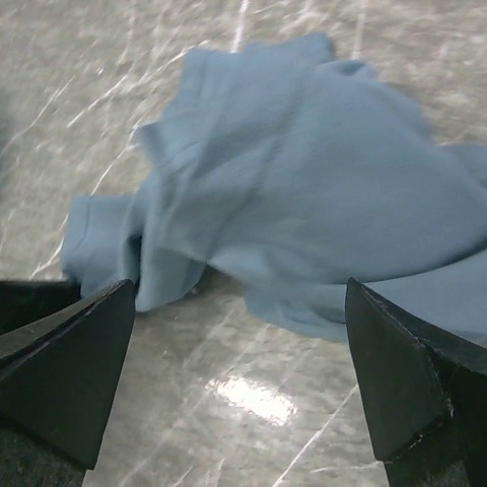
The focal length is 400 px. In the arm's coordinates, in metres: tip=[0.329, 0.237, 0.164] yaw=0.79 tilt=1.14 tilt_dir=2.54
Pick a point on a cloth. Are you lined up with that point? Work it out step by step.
Cloth: at (300, 178)
Spot straight below the gripper: (315, 310)
Error right in the image ~ 0.028 m, after correcting for the viewing angle (in raw pixels, the point is left of the landing spot)
Error up in the image ~ 0.037 m
Image right, in the arm's axes = (cos(yaw), sin(yaw)) = (cos(0.79), sin(0.79)) = (0.704, 0.710)
Image up, in the arm's axes = (-sin(yaw), cos(yaw)) = (-0.710, 0.704)
Move = error right * image right + error up * image up = 0.028 * (0.704, 0.710) + 0.037 * (-0.710, 0.704) = (-0.007, 0.046) m
Target = tip + move = (0.329, 0.237) + (-0.007, 0.046) = (0.322, 0.283) m
Distance to move = sqrt((-0.007)**2 + 0.046**2) = 0.047 m
Lined up (within 0.02 m)? 0.047 >= 0.02, so no
